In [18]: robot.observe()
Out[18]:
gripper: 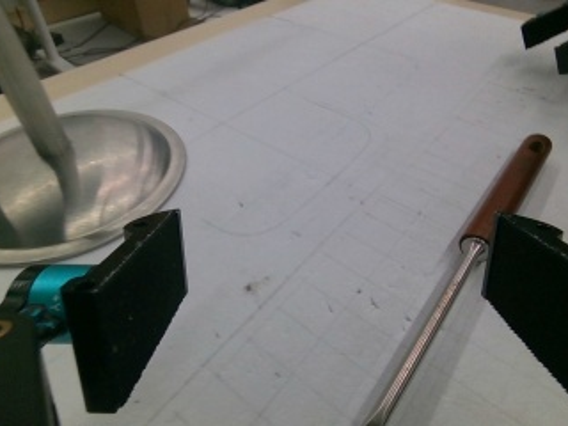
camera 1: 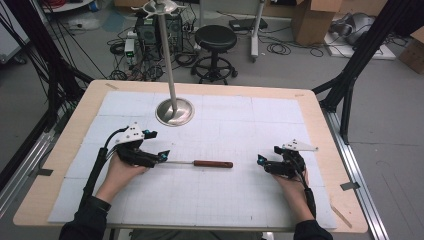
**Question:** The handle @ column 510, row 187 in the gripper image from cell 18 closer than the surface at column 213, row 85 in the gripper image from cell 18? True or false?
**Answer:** True

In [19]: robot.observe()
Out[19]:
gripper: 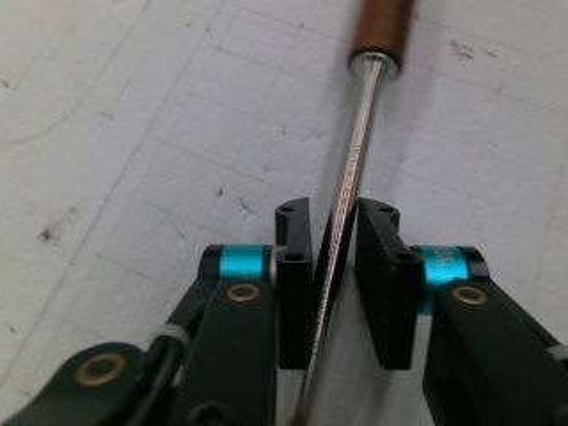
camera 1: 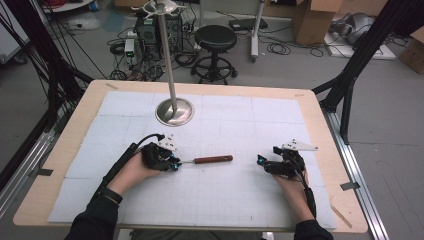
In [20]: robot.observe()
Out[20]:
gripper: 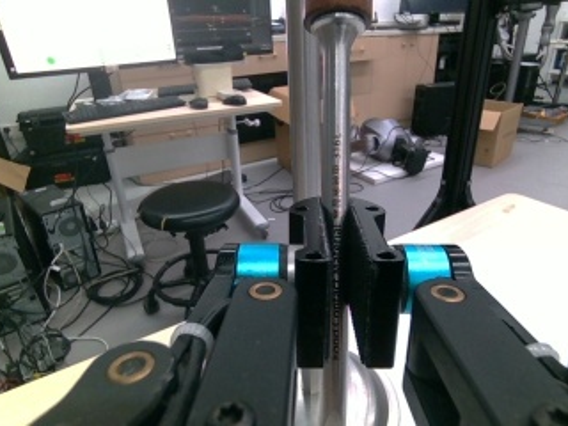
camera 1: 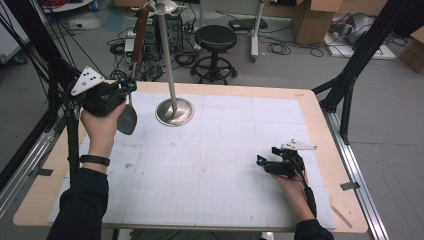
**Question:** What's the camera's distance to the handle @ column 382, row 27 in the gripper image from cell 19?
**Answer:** 0.123 m

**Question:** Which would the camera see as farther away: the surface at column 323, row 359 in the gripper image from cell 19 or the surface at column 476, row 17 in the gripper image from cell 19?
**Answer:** The surface at column 476, row 17 in the gripper image from cell 19

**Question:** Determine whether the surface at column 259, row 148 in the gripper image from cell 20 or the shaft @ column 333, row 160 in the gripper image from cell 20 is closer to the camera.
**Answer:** The shaft @ column 333, row 160 in the gripper image from cell 20

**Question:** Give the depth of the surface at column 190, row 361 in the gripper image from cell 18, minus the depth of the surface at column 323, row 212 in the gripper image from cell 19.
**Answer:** 0.060 m

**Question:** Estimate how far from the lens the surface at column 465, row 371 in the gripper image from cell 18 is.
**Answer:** 0.156 m

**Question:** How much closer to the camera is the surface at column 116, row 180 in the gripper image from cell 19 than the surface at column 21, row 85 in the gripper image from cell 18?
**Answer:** 0.081 m

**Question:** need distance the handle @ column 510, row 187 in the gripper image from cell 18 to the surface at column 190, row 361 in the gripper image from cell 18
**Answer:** 0.191 m

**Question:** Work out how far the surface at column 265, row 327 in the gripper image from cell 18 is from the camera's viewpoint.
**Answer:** 0.172 m

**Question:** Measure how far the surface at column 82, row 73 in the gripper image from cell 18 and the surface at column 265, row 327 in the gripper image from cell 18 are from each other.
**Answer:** 0.321 m

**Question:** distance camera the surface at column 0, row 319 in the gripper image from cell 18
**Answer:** 0.064 m

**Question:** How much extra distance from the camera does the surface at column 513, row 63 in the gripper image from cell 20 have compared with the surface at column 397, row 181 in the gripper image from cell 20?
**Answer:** 0.915 m

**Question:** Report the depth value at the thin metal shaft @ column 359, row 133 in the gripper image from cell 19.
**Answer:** 0.119 m

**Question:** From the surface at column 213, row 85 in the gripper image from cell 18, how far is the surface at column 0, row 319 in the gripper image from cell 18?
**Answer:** 0.299 m

